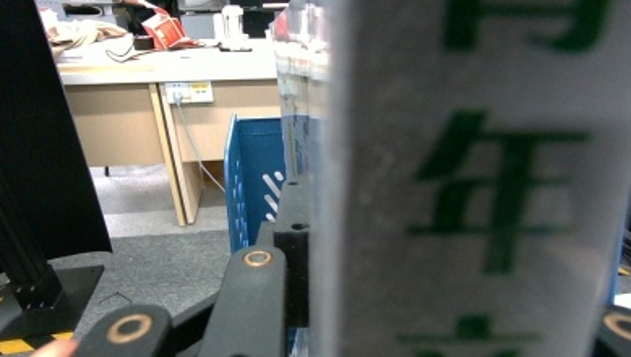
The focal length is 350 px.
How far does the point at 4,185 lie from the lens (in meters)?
1.042

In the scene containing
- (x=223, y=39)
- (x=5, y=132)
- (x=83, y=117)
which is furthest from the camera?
(x=223, y=39)

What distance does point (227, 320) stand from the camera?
0.061m

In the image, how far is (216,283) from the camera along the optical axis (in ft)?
4.414

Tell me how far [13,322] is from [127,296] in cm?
34.0

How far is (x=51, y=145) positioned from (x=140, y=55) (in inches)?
21.19

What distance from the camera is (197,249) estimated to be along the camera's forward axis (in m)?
1.506

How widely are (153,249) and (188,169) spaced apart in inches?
14.78

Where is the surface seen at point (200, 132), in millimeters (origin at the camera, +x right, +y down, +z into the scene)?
(-474, -190, 1444)

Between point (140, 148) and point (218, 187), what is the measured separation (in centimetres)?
52.4

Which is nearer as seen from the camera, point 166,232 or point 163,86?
point 163,86

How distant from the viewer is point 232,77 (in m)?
1.342

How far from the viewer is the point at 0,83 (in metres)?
0.959

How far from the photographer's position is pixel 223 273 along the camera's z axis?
4.552 ft

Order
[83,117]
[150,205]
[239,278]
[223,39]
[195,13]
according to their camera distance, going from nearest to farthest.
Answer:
[239,278] < [83,117] < [223,39] < [150,205] < [195,13]

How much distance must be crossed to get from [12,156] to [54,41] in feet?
1.641

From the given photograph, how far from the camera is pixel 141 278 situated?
1356mm

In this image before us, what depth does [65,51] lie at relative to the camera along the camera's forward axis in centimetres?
131.1

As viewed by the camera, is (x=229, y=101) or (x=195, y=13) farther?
(x=195, y=13)

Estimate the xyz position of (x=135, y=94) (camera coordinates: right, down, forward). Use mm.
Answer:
(-686, -318, 1331)

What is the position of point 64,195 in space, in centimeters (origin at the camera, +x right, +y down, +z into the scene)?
(-84.6, 5.7, 117.2)

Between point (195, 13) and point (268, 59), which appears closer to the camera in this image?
point (268, 59)

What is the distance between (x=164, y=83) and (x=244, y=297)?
142.2 cm
